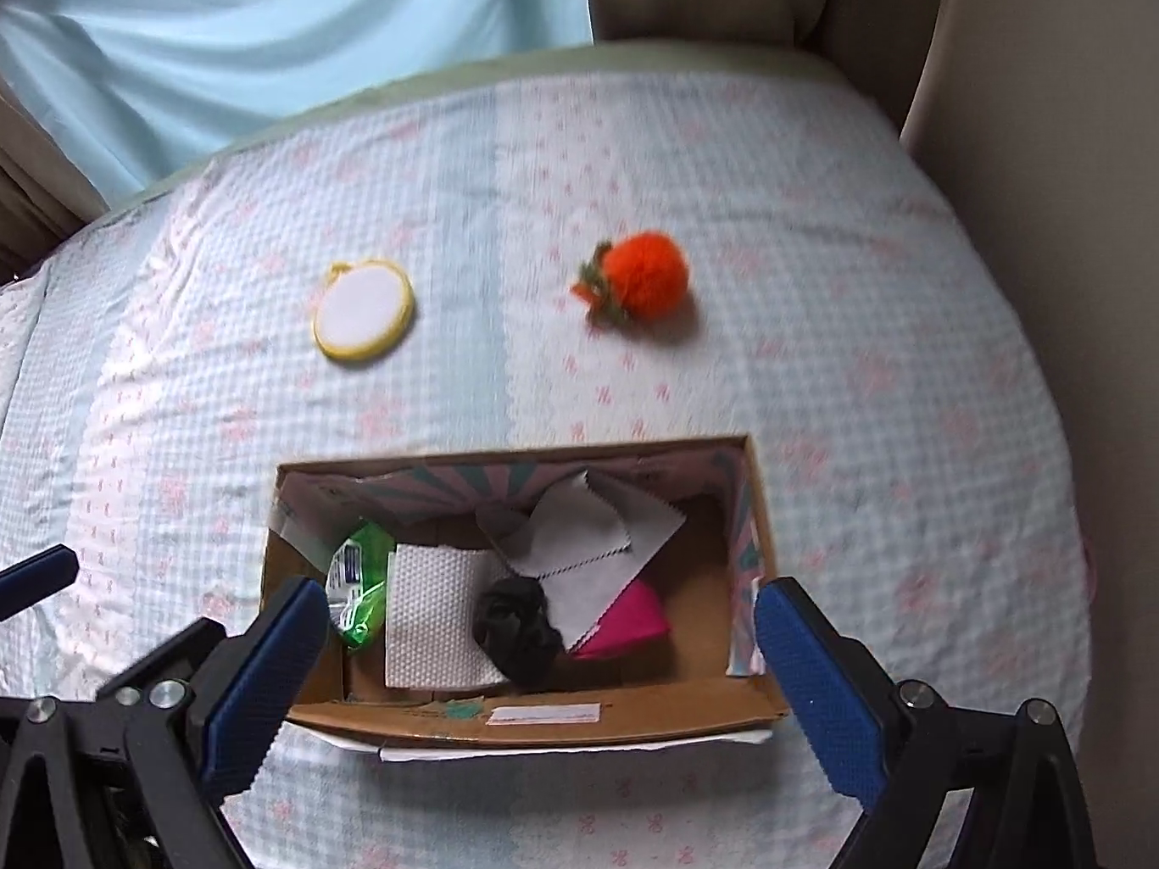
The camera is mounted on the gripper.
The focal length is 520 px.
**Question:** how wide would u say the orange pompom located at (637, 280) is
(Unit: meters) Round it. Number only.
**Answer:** 0.09

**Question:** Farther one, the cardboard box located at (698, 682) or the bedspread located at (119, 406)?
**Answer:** bedspread

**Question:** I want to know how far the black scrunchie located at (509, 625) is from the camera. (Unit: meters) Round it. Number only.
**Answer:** 0.31

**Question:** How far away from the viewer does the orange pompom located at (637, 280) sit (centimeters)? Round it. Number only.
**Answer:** 40

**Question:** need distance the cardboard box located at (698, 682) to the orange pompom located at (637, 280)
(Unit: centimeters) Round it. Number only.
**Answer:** 30

